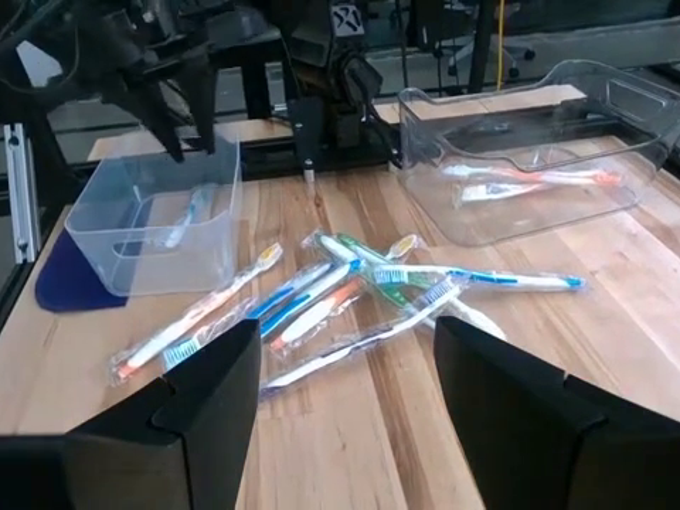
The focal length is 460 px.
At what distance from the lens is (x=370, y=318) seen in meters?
0.395

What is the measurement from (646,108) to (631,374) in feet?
1.015

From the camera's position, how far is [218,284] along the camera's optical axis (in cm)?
42.4

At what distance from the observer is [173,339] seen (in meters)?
0.373

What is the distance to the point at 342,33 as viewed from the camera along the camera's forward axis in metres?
0.496

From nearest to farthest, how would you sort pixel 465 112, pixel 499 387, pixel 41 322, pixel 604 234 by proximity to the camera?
pixel 499 387
pixel 41 322
pixel 604 234
pixel 465 112

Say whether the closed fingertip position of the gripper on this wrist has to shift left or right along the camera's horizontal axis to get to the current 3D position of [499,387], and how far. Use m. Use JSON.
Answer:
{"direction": "right", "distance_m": 0.023}

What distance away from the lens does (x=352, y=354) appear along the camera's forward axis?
0.364 m

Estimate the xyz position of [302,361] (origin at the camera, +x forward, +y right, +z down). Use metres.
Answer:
(0.356, -0.030, 0.083)

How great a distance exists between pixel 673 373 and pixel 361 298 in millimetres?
238

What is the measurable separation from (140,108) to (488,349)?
1.190 feet

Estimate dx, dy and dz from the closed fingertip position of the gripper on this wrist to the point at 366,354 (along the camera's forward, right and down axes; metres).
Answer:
(0.256, 0.016, 0.060)

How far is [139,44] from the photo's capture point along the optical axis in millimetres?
331

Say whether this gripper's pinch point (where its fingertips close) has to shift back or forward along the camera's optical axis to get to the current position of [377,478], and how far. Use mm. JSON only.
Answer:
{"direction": "forward", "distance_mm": 181}

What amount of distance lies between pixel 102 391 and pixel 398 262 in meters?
0.277

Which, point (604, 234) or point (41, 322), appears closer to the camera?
point (41, 322)

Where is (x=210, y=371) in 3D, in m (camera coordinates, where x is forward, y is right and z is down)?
(0.075, -0.021, 0.019)

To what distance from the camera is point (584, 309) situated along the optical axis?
397mm

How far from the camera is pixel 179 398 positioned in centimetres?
6.5

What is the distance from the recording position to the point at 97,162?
57.4 cm

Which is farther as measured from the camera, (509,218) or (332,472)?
(509,218)

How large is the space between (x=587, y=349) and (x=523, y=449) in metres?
0.336

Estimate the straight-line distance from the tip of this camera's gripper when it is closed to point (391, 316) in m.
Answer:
0.291

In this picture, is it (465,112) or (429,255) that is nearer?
(429,255)

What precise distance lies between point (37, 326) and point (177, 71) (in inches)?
10.08

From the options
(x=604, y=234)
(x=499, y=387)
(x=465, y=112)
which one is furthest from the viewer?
(x=465, y=112)

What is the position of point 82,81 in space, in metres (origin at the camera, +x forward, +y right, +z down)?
(0.346, -0.201, -0.136)
